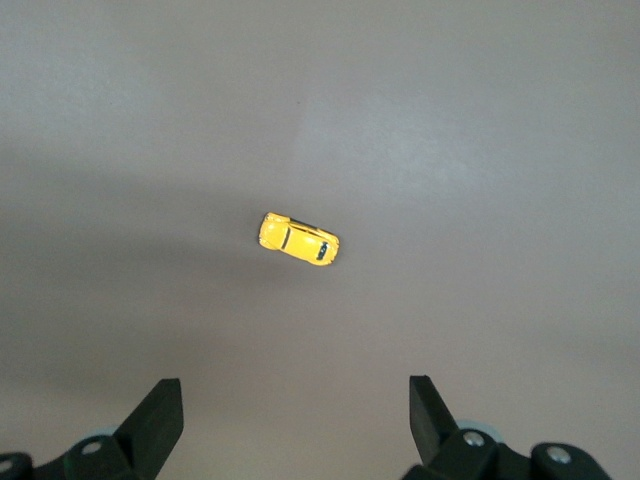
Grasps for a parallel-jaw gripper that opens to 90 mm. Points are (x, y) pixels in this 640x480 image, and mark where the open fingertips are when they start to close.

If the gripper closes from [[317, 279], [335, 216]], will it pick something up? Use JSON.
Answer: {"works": true}

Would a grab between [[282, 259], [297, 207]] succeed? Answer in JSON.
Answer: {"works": true}

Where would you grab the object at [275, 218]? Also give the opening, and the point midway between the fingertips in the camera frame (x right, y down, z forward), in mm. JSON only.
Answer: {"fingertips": [[292, 259], [307, 216]], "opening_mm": 61, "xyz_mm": [-30, -4, 513]}

